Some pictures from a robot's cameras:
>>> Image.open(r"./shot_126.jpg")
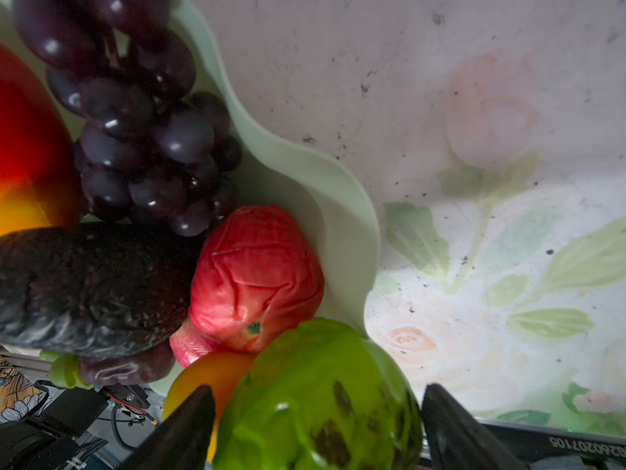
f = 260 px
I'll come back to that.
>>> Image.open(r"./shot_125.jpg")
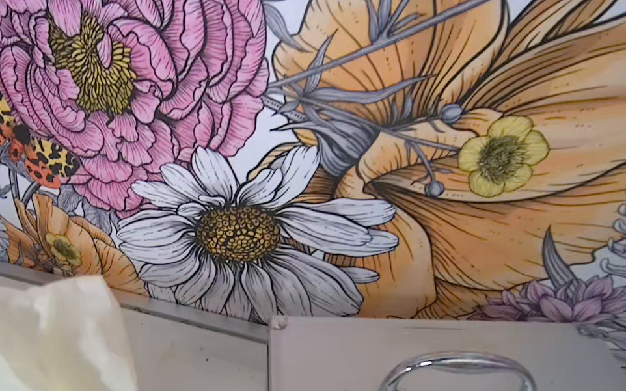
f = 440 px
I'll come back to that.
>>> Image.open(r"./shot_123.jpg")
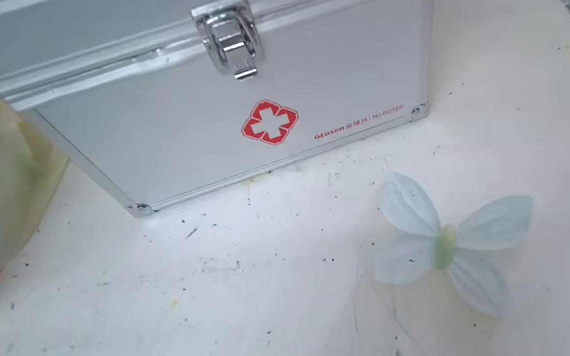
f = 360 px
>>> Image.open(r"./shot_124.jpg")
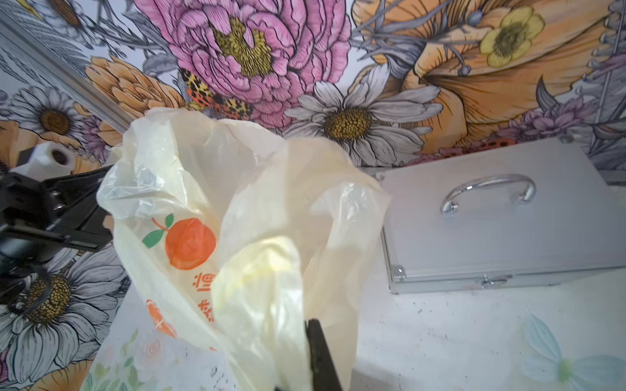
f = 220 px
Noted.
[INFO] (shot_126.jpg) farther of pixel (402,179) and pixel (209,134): pixel (402,179)
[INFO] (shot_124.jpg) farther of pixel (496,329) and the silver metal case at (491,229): pixel (496,329)
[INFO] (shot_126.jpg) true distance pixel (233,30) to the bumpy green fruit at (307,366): 14.0 cm
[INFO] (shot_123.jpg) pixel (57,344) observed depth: 26.9 cm
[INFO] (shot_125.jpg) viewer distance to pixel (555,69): 39.5 cm
